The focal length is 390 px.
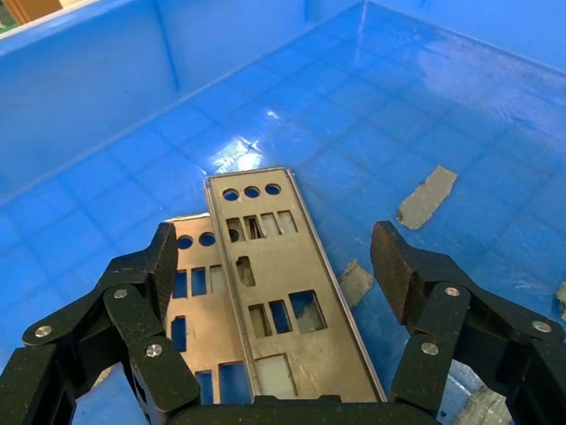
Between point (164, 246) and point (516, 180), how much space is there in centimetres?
17.9

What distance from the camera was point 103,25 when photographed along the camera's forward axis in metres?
0.195

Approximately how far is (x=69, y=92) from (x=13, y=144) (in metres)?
0.041

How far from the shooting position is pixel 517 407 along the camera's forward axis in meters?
0.100

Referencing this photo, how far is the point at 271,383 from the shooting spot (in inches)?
5.80

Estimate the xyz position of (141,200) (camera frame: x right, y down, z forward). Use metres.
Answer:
(-0.078, -0.007, 0.205)

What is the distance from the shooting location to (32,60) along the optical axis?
17.9cm

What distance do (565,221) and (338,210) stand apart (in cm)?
10.5

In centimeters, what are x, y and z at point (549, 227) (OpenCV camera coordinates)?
(12.4, 0.7, 19.0)

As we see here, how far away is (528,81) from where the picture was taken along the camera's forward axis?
25.7 cm

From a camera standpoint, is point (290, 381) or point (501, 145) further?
point (501, 145)

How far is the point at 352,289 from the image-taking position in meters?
0.174

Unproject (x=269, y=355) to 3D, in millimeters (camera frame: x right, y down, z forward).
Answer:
(-6, 57, 152)

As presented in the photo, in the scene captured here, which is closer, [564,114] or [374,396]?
[374,396]

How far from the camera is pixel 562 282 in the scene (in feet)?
0.568

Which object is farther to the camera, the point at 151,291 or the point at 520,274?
the point at 520,274

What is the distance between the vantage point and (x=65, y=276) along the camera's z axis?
0.574ft

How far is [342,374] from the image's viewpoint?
5.90 inches

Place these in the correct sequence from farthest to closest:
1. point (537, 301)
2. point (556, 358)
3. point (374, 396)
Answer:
point (537, 301) → point (374, 396) → point (556, 358)

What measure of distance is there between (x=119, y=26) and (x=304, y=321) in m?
0.181

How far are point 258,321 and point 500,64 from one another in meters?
0.237

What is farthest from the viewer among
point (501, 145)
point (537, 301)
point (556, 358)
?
point (501, 145)

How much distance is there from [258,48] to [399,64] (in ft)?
0.327
